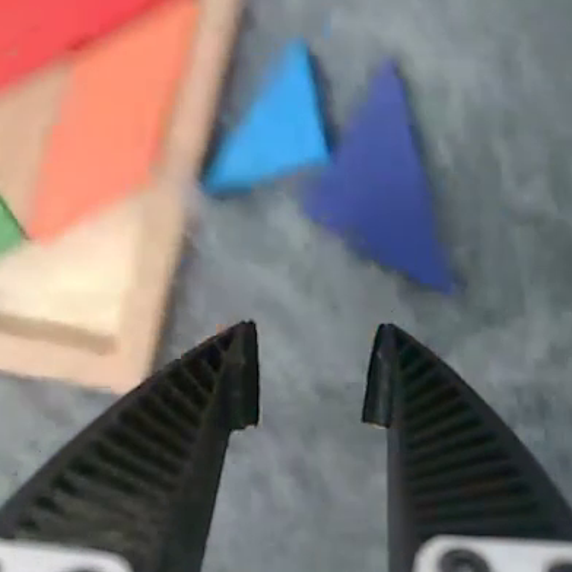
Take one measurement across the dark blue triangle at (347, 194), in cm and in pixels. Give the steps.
Real span ~ 3.3 cm
Edges: (305, 206), (425, 174)
Span in pixels = sqrt((425 - 305)**2 + (206 - 174)**2) = 124 px
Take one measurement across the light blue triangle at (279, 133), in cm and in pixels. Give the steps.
Real span ~ 2.4 cm
Edges: (248, 112), (324, 163)
Span in pixels = sqrt((324 - 248)**2 + (163 - 112)**2) = 92 px
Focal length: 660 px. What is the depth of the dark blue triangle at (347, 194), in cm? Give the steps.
Depth = focal length * real span / span in pixels = 660 * 3.3 / 124 = 17.6 cm
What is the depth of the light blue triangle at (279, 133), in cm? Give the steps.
Depth = focal length * real span / span in pixels = 660 * 2.4 / 92 = 17.2 cm
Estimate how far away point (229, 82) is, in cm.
17.5
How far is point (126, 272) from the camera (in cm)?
17.4
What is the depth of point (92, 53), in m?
0.164
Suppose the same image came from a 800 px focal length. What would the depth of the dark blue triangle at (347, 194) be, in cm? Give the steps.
Depth = focal length * real span / span in pixels = 800 * 3.3 / 124 = 21.3 cm
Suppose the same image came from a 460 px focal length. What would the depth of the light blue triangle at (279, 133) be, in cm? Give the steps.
Depth = focal length * real span / span in pixels = 460 * 2.4 / 92 = 12.0 cm
